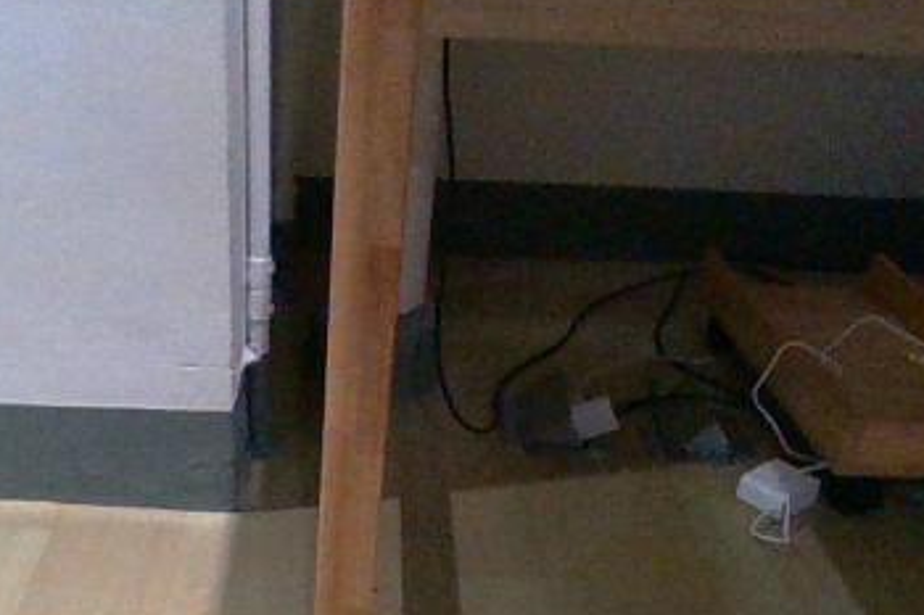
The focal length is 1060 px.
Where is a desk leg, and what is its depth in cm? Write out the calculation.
Location: (357, 325)
Endpoints: (332, 266), (400, 269)
Apparent span = √((400 - 332)² + (269 - 266)²) = 68 px
True span ≈ 3.8 cm
Distance = focal length · true span / apparent span = 1060 · 3.8 / 68 = 59.2 cm
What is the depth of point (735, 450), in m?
1.140
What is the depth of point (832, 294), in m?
1.299
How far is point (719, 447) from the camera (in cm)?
113.3
